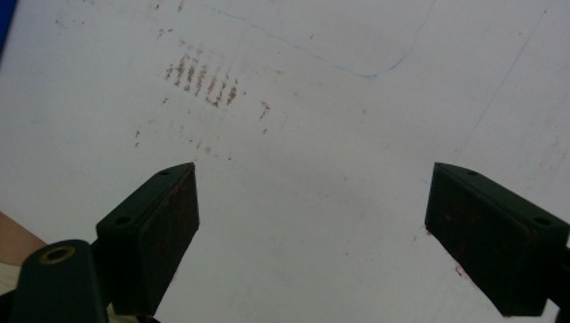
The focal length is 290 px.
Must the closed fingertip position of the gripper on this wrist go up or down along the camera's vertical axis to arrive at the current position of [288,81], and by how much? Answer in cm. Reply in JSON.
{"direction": "up", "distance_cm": 7.8}

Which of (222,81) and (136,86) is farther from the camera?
(136,86)

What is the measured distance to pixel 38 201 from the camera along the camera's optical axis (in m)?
0.337

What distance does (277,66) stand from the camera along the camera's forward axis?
260 millimetres

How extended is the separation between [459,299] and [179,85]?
1.031ft

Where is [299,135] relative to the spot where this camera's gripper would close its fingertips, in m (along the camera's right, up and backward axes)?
(0.004, 0.030, -0.148)

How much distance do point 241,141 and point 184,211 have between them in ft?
0.620

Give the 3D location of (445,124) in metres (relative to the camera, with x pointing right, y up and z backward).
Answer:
(0.129, 0.030, -0.233)

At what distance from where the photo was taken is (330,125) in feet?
0.833

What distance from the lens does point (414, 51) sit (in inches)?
9.22

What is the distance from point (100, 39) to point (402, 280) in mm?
374

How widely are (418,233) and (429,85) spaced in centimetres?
12.2

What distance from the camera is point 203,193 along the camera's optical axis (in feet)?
0.941

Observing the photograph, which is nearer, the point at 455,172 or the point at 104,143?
the point at 455,172

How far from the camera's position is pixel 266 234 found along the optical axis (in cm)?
27.5

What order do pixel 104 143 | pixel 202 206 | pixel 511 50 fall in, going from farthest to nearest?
pixel 104 143
pixel 202 206
pixel 511 50

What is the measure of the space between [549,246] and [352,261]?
20.9 cm

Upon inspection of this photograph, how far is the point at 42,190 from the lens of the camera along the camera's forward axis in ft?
1.095

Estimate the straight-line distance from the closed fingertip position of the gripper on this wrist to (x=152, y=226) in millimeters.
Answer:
60

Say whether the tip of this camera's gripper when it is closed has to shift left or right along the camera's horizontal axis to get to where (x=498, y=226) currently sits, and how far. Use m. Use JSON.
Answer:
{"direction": "right", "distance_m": 0.043}

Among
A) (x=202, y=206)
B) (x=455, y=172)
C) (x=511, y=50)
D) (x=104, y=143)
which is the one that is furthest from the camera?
(x=104, y=143)

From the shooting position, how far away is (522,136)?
222 millimetres

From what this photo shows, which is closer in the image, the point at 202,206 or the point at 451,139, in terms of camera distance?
the point at 451,139

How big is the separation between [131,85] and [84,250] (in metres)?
0.275

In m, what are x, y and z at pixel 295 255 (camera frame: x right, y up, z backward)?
(0.010, -0.086, -0.271)

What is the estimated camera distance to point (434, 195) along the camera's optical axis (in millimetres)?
95

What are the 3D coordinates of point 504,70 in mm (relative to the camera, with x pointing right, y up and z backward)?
(168, 69, -221)
